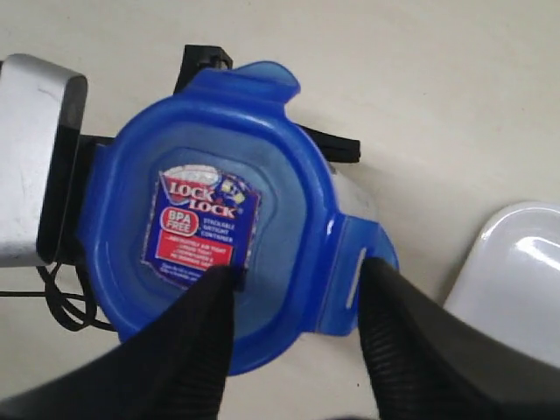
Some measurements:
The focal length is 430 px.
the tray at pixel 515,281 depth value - 25 centimetres.
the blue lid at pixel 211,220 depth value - 12 centimetres.
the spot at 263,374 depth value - 30 centimetres.
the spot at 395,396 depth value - 9 centimetres.
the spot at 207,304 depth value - 9 centimetres.
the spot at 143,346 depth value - 7 centimetres.
